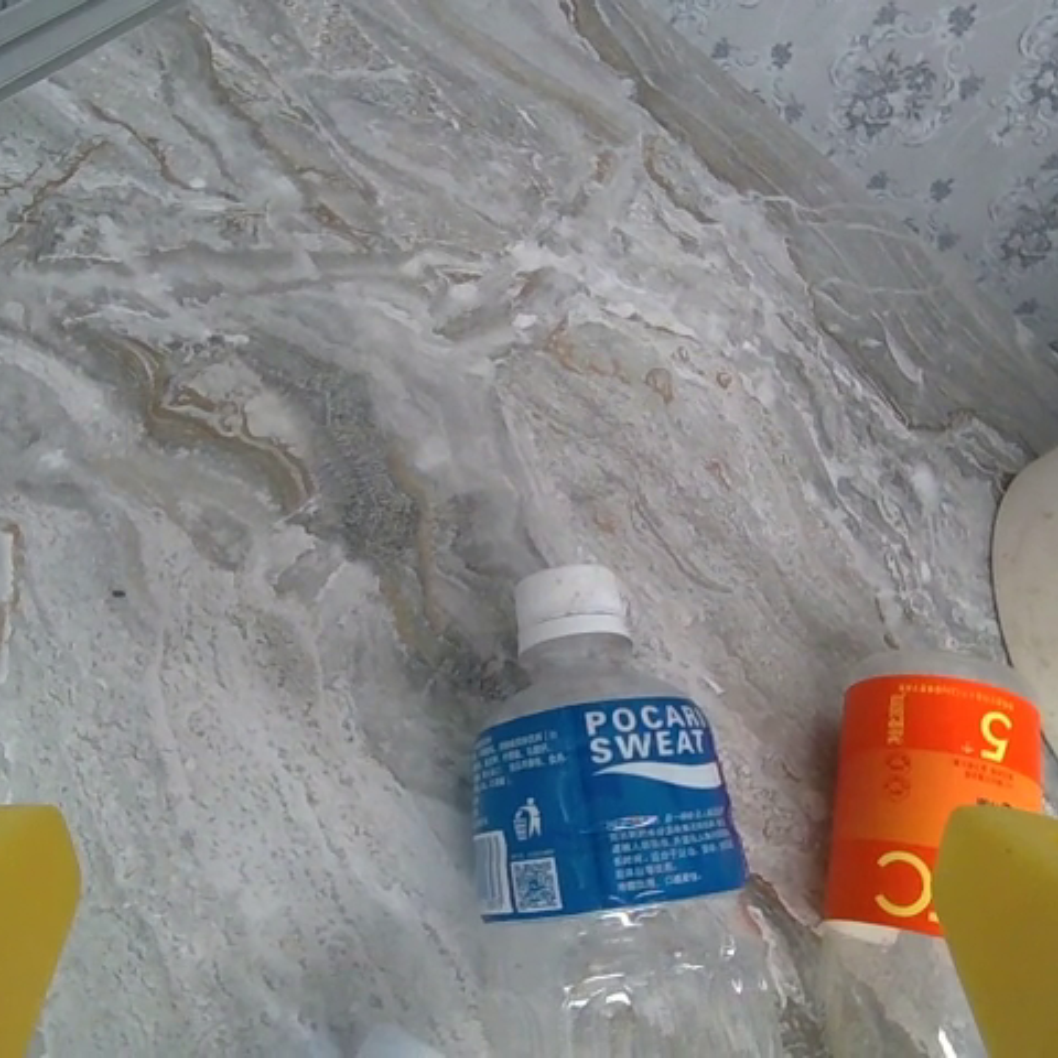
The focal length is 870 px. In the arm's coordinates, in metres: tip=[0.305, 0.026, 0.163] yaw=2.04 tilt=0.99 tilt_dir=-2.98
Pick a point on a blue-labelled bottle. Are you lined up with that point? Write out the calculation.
Blue-labelled bottle: at (624, 946)
Spot straight below the gripper: (256, 924)
Gap right in the image ≈ 0.105 m
Gap up in the image ≈ -0.003 m
Image right, in the arm's axes = (cos(yaw), sin(yaw)) = (cos(2.04), sin(2.04)) = (-0.452, 0.892)
Image up, in the arm's axes = (-sin(yaw), cos(yaw)) = (-0.892, -0.452)
Move = gap right * image right + gap up * image up = 0.105 * (-0.452, 0.892) + (-0.003) * (-0.892, -0.452) = (-0.045, 0.095) m
New position = tip + move = (0.305, 0.026) + (-0.045, 0.095) = (0.260, 0.121) m
Length of the move = sqrt((-0.045)^2 + 0.095^2) = 0.105 m
Lined up (within 0.02 m)? 0.105 >= 0.02, so no
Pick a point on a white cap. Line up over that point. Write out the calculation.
White cap: at (565, 600)
Spot straight below the gripper: (256, 924)
Gap right in the image ≈ 0.068 m
Gap up in the image ≈ 0.083 m
Image right, in the arm's axes = (cos(yaw), sin(yaw)) = (cos(2.04), sin(2.04)) = (-0.452, 0.892)
Image up, in the arm's axes = (-sin(yaw), cos(yaw)) = (-0.892, -0.452)
Move = gap right * image right + gap up * image up = 0.068 * (-0.452, 0.892) + 0.083 * (-0.892, -0.452) = (-0.105, 0.023) m
New position = tip + move = (0.305, 0.026) + (-0.105, 0.023) = (0.200, 0.049) m
Length of the move = sqrt((-0.105)^2 + 0.023^2) = 0.107 m
Already lined up (within 0.02 m)? 0.107 >= 0.02, so no
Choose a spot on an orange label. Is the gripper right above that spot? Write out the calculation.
Orange label: at (933, 743)
Spot straight below the gripper: (256, 924)
Gap right in the image ≈ 0.183 m
Gap up in the image ≈ 0.051 m
Image right, in the arm's axes = (cos(yaw), sin(yaw)) = (cos(2.04), sin(2.04)) = (-0.452, 0.892)
Image up, in the arm's axes = (-sin(yaw), cos(yaw)) = (-0.892, -0.452)
Move = gap right * image right + gap up * image up = 0.183 * (-0.452, 0.892) + 0.051 * (-0.892, -0.452) = (-0.128, 0.140) m
New position = tip + move = (0.305, 0.026) + (-0.128, 0.140) = (0.177, 0.166) m
Length of the move = sqrt((-0.128)^2 + 0.140^2) = 0.190 m
Lined up (within 0.02 m)? 0.190 >= 0.02, so no
